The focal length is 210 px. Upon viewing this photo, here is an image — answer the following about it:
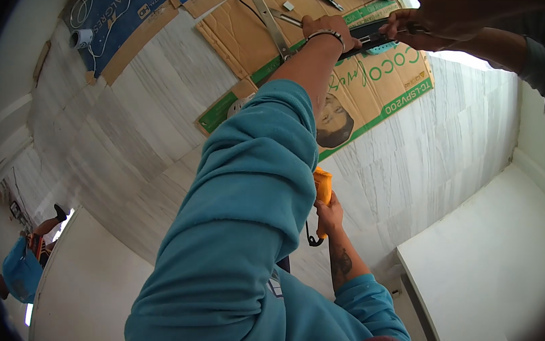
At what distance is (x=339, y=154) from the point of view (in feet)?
3.462

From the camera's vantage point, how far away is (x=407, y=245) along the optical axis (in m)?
1.541

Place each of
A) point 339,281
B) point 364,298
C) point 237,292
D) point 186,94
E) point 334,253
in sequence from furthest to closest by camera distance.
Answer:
point 186,94
point 334,253
point 339,281
point 364,298
point 237,292

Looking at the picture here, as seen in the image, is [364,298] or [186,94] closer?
[364,298]

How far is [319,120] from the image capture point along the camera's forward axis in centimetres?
92.6

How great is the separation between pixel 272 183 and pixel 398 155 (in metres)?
1.185

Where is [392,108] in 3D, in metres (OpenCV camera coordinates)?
(0.599, -0.314, 0.891)

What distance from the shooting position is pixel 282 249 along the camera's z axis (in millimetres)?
170

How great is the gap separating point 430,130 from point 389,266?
163.6 centimetres

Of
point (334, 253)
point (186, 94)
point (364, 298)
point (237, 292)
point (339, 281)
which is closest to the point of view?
point (237, 292)

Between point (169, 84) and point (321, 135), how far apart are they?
2.491 feet

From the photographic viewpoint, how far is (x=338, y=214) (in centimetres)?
52.4

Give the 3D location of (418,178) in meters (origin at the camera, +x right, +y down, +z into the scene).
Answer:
(1.006, 0.057, 1.184)

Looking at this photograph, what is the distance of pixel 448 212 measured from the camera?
1465 millimetres

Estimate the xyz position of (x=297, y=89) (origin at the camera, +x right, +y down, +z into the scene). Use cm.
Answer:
(2.3, -7.5, 18.3)

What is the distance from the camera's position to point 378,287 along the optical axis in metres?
0.314

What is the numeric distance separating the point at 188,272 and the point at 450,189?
194.3cm

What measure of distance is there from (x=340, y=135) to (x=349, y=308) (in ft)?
2.713

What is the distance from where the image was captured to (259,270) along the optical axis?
0.135 metres

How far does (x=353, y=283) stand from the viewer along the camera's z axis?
0.363m

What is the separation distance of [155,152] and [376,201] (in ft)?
4.537

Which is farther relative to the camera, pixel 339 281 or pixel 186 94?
pixel 186 94

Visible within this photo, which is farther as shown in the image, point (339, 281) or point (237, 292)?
point (339, 281)
